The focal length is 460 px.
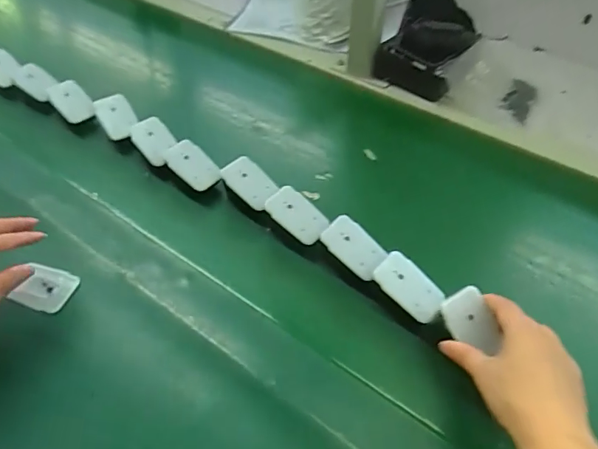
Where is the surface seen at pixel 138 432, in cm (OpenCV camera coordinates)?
(-13.4, 17.4, 39.2)

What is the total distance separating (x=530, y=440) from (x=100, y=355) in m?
0.35

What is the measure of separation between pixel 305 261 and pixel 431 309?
0.455 feet

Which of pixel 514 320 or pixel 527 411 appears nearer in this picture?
pixel 527 411

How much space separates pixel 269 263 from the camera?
0.52 m

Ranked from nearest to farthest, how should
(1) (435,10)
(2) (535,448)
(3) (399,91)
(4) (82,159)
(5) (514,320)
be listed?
(2) (535,448) < (5) (514,320) < (4) (82,159) < (3) (399,91) < (1) (435,10)

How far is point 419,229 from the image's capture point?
670 mm

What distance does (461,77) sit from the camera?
2.089 feet

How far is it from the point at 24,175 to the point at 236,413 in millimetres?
395

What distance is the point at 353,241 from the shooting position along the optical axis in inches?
18.83

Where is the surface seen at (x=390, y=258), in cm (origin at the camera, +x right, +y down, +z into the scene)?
(9.1, 3.3, 46.0)

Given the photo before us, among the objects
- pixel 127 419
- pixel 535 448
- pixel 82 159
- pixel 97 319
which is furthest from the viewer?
pixel 82 159

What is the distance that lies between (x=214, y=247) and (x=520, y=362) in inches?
13.33

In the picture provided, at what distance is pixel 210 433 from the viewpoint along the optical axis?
390 millimetres

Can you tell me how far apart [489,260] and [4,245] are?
57.3 cm

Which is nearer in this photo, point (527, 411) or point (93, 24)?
point (527, 411)

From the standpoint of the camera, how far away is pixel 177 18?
0.77 meters

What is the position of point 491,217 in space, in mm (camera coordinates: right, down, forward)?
(260, -10, 626)

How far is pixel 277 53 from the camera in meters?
0.74

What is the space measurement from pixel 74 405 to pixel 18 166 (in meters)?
0.32

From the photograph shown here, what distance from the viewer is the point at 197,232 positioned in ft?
1.79

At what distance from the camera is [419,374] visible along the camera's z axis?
1.440ft

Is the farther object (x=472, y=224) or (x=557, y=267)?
(x=472, y=224)
